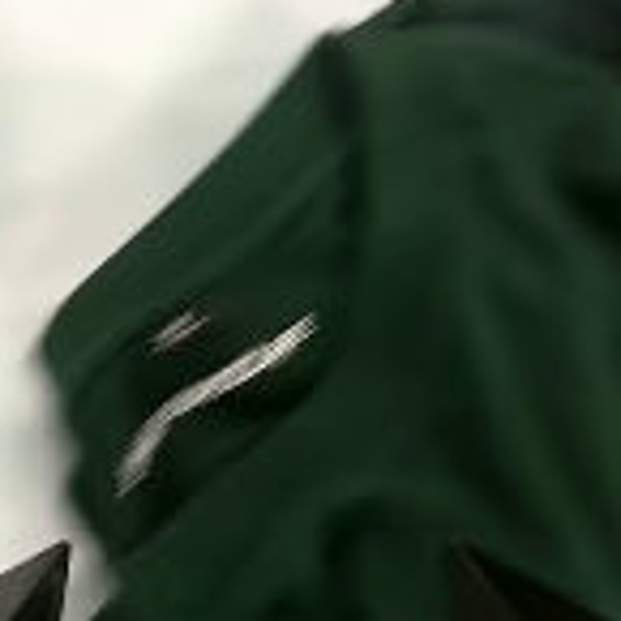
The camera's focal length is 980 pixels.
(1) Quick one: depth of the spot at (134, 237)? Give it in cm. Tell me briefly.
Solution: The spot at (134, 237) lies at roughly 27.9 centimetres from the camera.
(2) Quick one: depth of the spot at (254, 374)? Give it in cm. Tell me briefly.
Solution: The spot at (254, 374) lies at roughly 26.6 centimetres from the camera.
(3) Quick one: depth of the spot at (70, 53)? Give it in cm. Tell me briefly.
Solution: The spot at (70, 53) lies at roughly 29.8 centimetres from the camera.
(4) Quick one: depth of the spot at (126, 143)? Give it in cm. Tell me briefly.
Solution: The spot at (126, 143) lies at roughly 29.5 centimetres from the camera.
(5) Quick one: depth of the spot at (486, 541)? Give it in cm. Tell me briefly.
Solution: The spot at (486, 541) lies at roughly 26.0 centimetres from the camera.
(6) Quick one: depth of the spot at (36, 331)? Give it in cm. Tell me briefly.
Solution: The spot at (36, 331) lies at roughly 28.0 centimetres from the camera.
